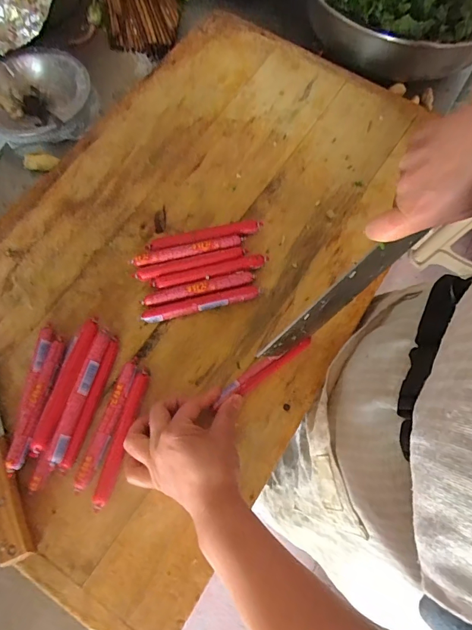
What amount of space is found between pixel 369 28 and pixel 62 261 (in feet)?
1.747

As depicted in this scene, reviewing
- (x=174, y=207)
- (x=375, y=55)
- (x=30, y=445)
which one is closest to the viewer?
(x=30, y=445)

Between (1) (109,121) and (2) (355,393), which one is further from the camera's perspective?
(1) (109,121)

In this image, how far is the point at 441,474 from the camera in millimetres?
172

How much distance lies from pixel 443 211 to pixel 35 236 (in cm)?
45.4

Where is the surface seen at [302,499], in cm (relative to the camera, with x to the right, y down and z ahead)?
(7.6, 21.1, 45.6)

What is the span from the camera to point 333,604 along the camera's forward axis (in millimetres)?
274

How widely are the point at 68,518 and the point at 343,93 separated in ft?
2.189

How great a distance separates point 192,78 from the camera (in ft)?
2.025

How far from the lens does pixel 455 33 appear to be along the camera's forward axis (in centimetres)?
55.6

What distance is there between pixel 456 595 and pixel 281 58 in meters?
0.696

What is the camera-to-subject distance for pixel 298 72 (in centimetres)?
62.2

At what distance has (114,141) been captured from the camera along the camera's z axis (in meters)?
0.563

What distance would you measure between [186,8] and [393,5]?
39.3 cm

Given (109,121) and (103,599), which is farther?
(109,121)

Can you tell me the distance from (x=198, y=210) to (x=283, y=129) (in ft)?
0.630

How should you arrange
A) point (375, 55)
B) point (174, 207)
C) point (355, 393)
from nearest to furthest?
point (355, 393), point (174, 207), point (375, 55)

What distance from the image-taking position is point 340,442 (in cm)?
36.5

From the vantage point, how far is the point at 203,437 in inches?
14.54

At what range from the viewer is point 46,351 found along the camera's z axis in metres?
0.441

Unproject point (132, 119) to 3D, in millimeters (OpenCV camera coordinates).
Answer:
(-149, -282, 577)

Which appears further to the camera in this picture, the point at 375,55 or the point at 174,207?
the point at 375,55

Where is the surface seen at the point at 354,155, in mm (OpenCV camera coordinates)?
(168, -226, 567)
